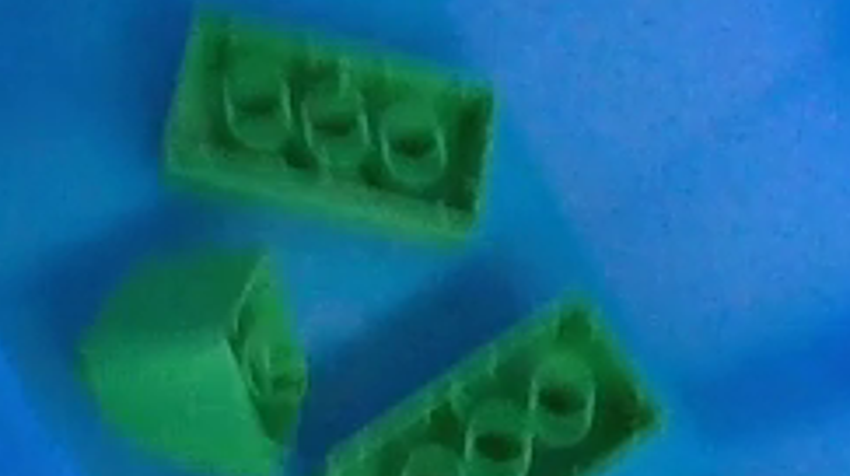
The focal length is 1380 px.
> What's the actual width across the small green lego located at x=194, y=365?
~4.2 cm
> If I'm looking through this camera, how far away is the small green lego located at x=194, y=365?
~24.4 cm
